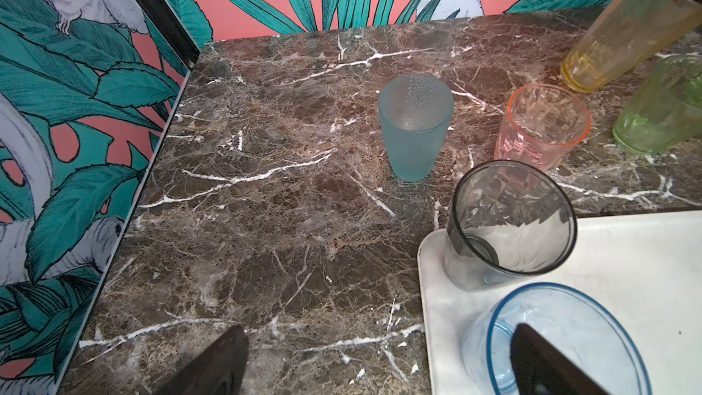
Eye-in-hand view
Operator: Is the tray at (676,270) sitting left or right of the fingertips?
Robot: right
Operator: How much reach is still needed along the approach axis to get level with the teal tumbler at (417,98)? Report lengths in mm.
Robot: approx. 235 millimeters
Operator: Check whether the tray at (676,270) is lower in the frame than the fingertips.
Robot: no
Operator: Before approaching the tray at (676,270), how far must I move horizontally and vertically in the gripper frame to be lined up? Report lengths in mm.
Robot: 328 millimeters to the right, 121 millimeters down
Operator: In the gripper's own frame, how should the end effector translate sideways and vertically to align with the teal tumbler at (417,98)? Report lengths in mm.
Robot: 48 millimeters to the right, 35 millimeters up
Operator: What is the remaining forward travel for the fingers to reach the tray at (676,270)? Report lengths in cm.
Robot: approx. 15.7 centimeters
